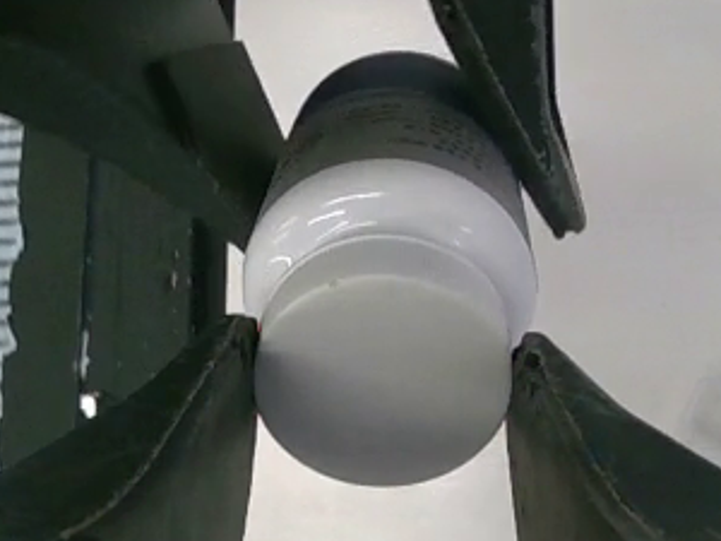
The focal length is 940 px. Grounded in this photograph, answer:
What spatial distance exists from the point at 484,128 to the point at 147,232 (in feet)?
1.156

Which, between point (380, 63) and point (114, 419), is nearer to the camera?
point (114, 419)

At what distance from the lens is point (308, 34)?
0.503 meters

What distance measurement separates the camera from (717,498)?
80 millimetres

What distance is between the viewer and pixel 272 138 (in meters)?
0.215

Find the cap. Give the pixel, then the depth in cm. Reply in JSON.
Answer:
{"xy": [383, 357], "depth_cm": 13.9}

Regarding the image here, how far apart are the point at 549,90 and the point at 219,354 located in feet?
0.281

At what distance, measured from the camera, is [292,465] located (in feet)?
1.543

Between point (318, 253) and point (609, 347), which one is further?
point (609, 347)

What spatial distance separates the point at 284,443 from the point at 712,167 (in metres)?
0.357

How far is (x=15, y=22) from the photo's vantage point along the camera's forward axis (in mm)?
134

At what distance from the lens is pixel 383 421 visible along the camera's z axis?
14.5 centimetres

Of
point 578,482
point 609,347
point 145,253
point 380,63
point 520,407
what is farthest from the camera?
point 145,253

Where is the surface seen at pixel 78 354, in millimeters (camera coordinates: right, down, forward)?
(-148, 44, 501)

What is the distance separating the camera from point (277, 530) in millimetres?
468

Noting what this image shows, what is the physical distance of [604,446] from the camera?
9.5 cm

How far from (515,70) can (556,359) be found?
0.061 meters

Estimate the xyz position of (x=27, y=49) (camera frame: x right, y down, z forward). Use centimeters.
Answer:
(-4.8, -3.2, 13.5)
